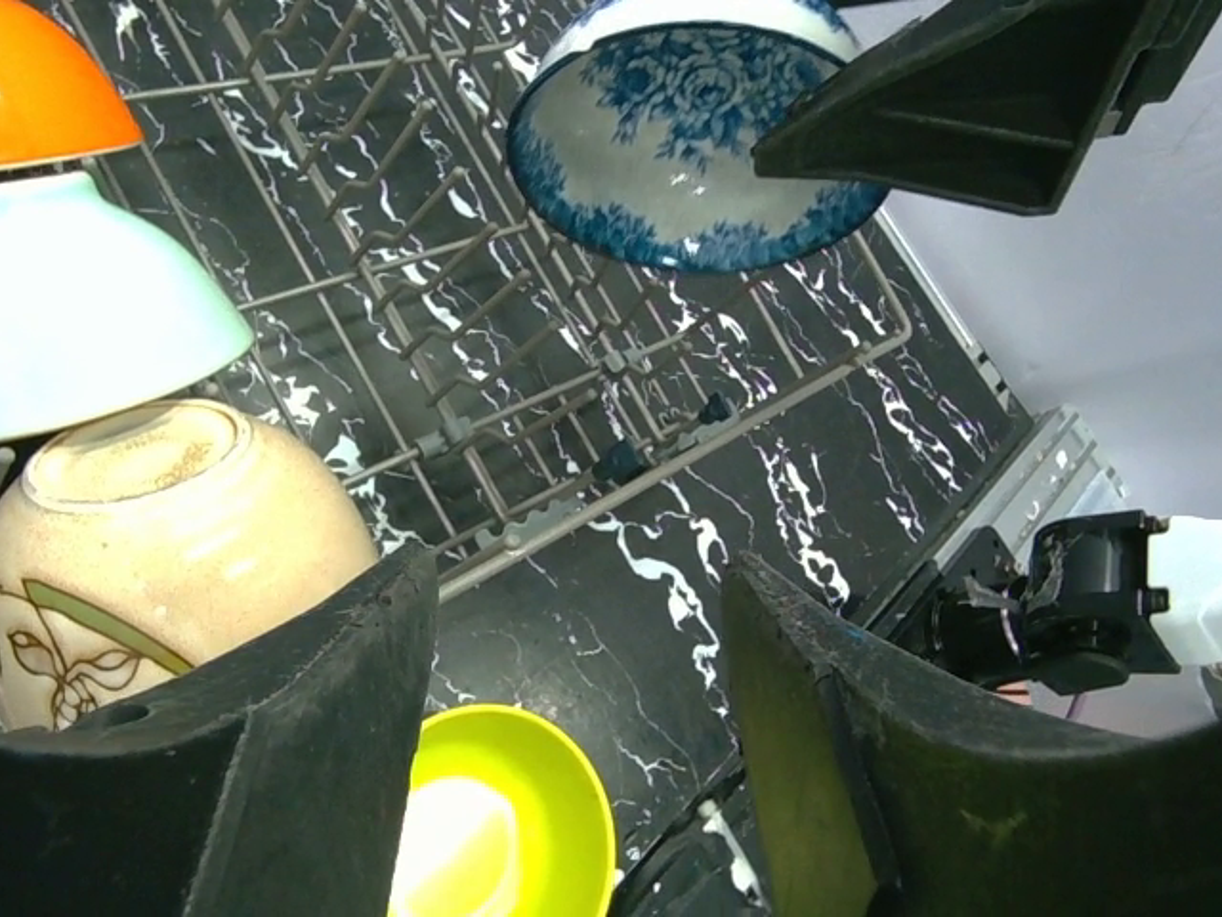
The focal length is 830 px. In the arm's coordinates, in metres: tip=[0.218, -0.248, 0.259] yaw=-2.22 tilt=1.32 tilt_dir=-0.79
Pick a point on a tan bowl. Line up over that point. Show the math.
Tan bowl: at (172, 533)
Spot straight below the gripper: (295, 706)
Offset right in the picture ≈ -0.063 m
Offset up in the picture ≈ 0.024 m
Picture right, in the arm's axes = (cos(yaw), sin(yaw)) = (cos(-2.22), sin(-2.22)) = (-0.605, -0.797)
Picture up, in the arm's axes = (-sin(yaw), cos(yaw)) = (0.797, -0.605)
Move = offset right × picture right + offset up × picture up = -0.063 × (-0.605, -0.797) + 0.024 × (0.797, -0.605) = (0.057, 0.036) m
Target = tip + move = (0.218, -0.248) + (0.057, 0.036) = (0.275, -0.212) m
Length of the move = √(0.057² + 0.036²) = 0.067 m
Lined up to begin with (within 0.02 m)? 0.067 ≥ 0.02, so no
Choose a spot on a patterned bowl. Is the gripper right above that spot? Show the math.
Patterned bowl: at (667, 81)
Spot straight below the gripper: (295, 706)
Offset right in the picture ≈ 0.037 m
Offset up in the picture ≈ 0.155 m
Picture right, in the arm's axes = (cos(yaw), sin(yaw)) = (cos(-2.22), sin(-2.22)) = (-0.605, -0.797)
Picture up, in the arm's axes = (-sin(yaw), cos(yaw)) = (0.797, -0.605)
Move = offset right × picture right + offset up × picture up = 0.037 × (-0.605, -0.797) + 0.155 × (0.797, -0.605) = (0.101, -0.123) m
Target = tip + move = (0.218, -0.248) + (0.101, -0.123) = (0.319, -0.371) m
Length of the move = √(0.101² + (-0.123)²) = 0.159 m
Lined up (within 0.02 m)? 0.159 ≥ 0.02, so no
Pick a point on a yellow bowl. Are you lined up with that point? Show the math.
Yellow bowl: at (510, 820)
Spot straight below the gripper: (295, 706)
Offset right in the picture ≈ 0.097 m
Offset up in the picture ≈ -0.043 m
Picture right, in the arm's axes = (cos(yaw), sin(yaw)) = (cos(-2.22), sin(-2.22)) = (-0.605, -0.797)
Picture up, in the arm's axes = (-sin(yaw), cos(yaw)) = (0.797, -0.605)
Move = offset right × picture right + offset up × picture up = 0.097 × (-0.605, -0.797) + (-0.043) × (0.797, -0.605) = (-0.093, -0.051) m
Target = tip + move = (0.218, -0.248) + (-0.093, -0.051) = (0.125, -0.299) m
Length of the move = √((-0.093)² + (-0.051)²) = 0.106 m
Lined up (within 0.02 m)? 0.106 ≥ 0.02, so no
